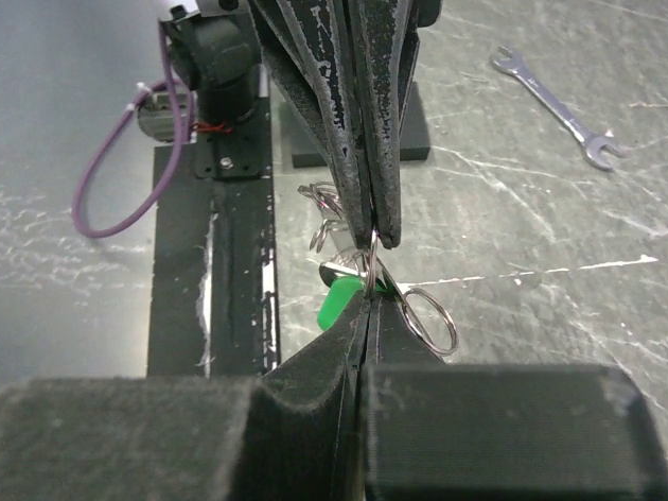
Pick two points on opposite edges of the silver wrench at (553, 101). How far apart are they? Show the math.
Physical size ≈ 20.6 cm
Edges: (499, 47), (604, 152)
Size in pixels = √((604 - 499)² + (152 - 47)²) = 148 px
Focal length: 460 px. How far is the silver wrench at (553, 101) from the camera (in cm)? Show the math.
Distance = focal length × physical size / size in pixels = 460 × 20.6 / 148 = 64.0 cm
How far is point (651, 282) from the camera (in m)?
0.519
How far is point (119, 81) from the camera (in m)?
0.546
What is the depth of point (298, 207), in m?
0.508
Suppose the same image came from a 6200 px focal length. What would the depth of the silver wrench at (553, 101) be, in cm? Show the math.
Distance = focal length × physical size / size in pixels = 6200 × 20.6 / 148 = 863.0 cm
